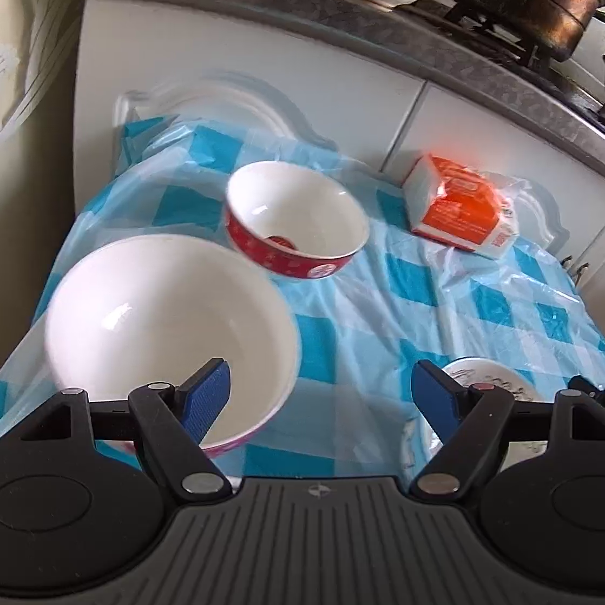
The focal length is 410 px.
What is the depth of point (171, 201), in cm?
33.2
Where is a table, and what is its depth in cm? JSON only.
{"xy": [454, 295], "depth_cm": 39.8}
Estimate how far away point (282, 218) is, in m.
0.339
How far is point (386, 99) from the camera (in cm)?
42.3
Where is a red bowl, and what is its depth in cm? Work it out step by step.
Pixel: (297, 222)
Opposite edges: (224, 205), (368, 238)
Size in the image = sqrt((368 - 224)**2 + (238 - 205)**2) = 148 px
Real size ~ 11.3 cm
Depth = focal length * real size / size in the image = 410 * 11.3 / 148 = 31.3 cm
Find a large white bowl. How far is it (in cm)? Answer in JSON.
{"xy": [168, 327], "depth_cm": 22.2}
